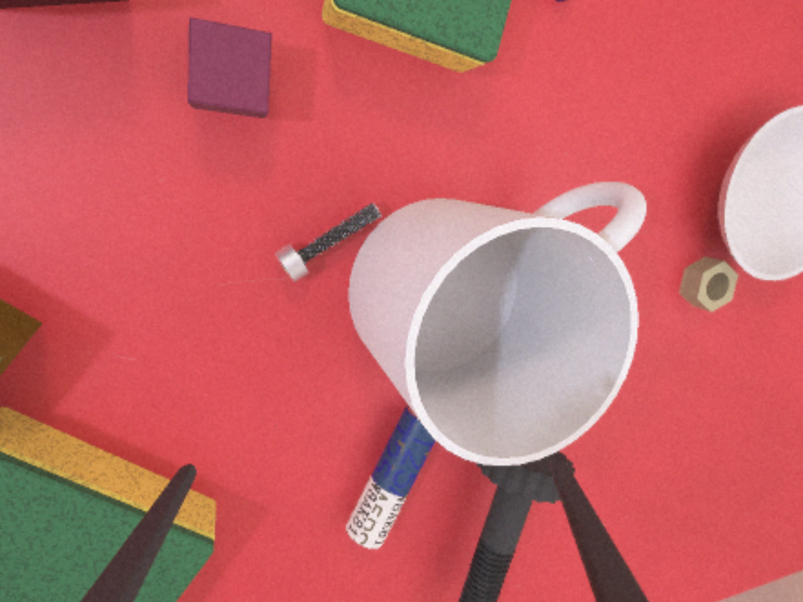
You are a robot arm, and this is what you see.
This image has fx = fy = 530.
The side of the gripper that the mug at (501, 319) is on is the right.
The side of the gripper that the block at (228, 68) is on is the left.
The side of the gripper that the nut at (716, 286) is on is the right.
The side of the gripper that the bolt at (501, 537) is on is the right.
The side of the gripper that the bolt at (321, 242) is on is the left.
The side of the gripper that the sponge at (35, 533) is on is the left.
